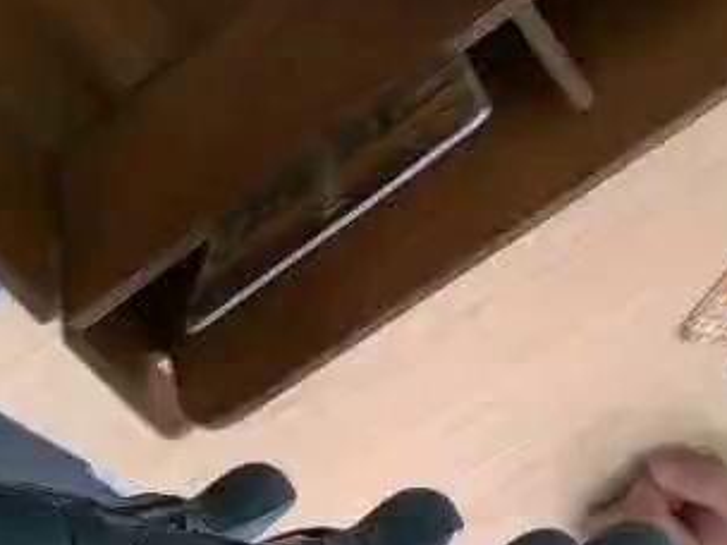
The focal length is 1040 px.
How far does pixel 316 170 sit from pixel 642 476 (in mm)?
441

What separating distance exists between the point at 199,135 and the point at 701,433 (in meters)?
0.430

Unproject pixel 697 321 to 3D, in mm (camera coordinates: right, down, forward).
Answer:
(155, 23, 475)

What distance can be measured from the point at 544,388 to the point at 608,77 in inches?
12.04

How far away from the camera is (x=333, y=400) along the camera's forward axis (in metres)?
0.439

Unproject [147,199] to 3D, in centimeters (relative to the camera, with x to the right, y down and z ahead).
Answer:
(-4.2, -1.4, 20.6)

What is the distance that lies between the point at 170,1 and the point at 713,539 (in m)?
0.451

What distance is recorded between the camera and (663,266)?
43.9 centimetres

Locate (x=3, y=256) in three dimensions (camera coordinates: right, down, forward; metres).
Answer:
(-0.066, -0.003, 0.194)

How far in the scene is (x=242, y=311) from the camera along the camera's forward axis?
209 millimetres

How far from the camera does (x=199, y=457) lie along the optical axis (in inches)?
17.31

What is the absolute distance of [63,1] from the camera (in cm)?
23.4

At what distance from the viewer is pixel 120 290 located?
194 mm

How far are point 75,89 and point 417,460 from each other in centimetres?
29.7

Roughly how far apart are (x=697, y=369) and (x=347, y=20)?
361 mm

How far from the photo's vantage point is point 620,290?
441 mm

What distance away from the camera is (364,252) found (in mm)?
200

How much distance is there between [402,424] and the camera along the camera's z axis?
46.8cm
